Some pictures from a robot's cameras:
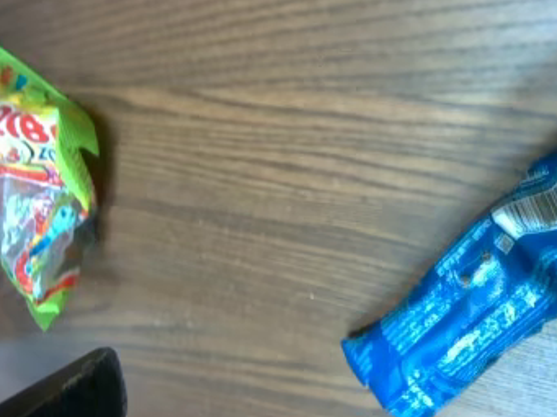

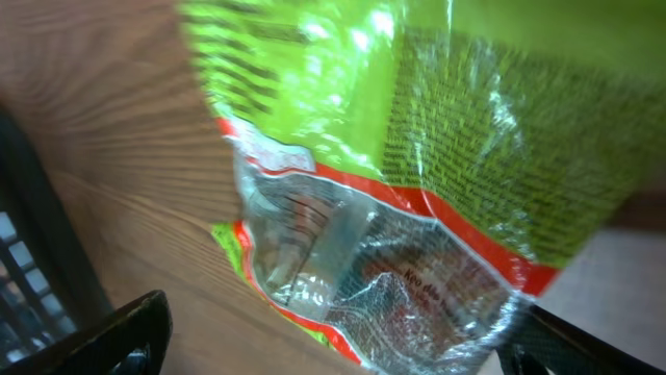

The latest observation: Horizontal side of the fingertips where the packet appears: right
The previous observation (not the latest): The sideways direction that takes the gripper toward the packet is left.
